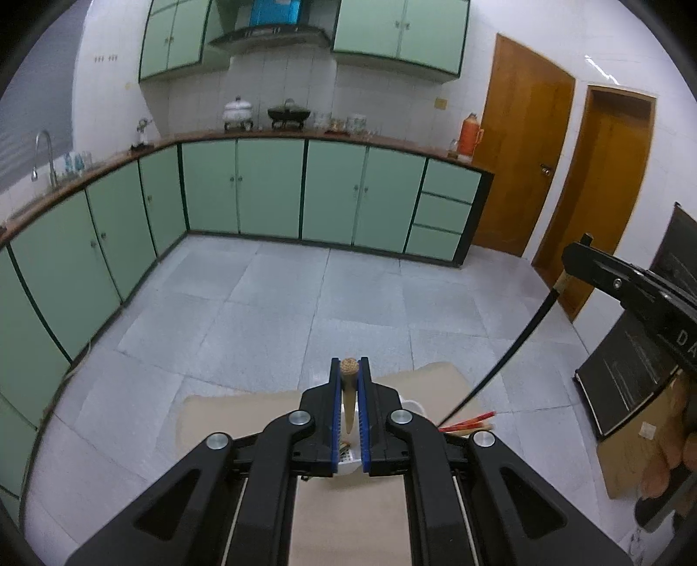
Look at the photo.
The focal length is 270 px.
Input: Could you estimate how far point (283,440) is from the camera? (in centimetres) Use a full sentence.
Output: The camera is separated from point (283,440) by 6.9 cm.
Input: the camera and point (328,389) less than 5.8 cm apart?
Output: no
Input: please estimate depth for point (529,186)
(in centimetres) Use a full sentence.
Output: The camera is separated from point (529,186) by 189.6 cm.
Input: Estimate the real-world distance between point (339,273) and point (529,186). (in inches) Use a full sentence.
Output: The straight-line distance between point (339,273) and point (529,186) is 76.8 in.
